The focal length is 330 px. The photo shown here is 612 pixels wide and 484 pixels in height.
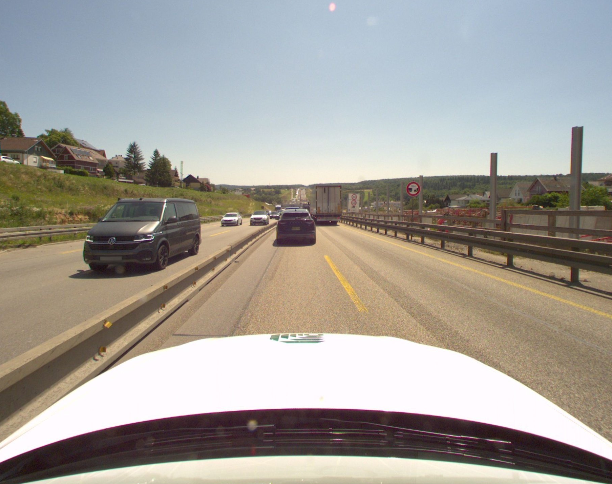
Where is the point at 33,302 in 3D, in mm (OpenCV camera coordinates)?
(-4663, 1015, 5555)

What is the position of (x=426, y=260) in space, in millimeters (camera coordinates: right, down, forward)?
(3591, 506, 10084)

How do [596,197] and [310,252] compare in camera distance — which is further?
[596,197]

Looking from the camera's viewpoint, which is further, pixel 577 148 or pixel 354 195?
pixel 354 195

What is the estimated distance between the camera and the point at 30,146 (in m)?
72.7

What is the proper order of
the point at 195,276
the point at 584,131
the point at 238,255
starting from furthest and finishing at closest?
the point at 584,131 → the point at 238,255 → the point at 195,276

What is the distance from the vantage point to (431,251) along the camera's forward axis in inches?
479

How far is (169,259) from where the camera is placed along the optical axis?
9270mm

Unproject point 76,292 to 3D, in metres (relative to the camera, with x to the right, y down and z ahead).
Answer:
(-4.42, 0.95, 6.25)

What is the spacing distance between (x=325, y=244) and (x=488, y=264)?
6.92 m

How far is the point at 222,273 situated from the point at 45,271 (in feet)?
15.9

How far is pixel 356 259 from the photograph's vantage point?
1029cm

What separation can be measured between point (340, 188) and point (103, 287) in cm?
2756

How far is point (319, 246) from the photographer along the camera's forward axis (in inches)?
548

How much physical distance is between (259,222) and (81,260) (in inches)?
1007

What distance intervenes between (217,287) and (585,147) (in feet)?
44.7

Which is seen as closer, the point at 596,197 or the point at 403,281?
the point at 403,281

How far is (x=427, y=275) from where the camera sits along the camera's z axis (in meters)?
7.78

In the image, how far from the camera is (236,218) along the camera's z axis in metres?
35.6

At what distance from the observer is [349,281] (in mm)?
7264

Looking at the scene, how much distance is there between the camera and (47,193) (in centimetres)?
4476

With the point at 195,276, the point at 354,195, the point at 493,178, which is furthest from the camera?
the point at 354,195

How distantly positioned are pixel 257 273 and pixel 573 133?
12531mm
